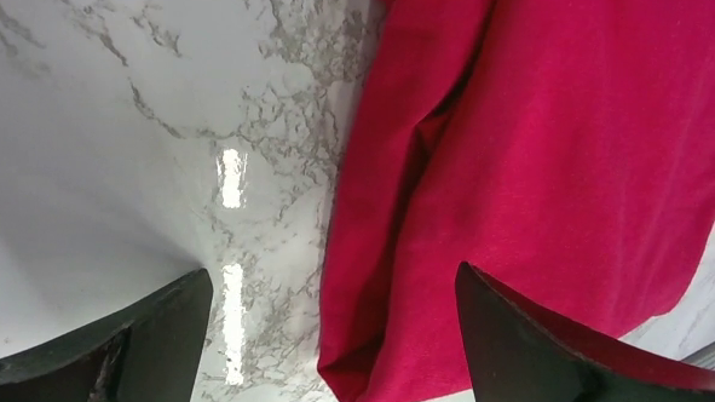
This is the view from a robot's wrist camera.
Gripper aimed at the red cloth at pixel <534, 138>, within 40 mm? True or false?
False
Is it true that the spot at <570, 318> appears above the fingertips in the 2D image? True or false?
False
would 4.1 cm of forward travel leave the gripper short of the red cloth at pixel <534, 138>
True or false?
False
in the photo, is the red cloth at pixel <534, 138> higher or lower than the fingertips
Higher
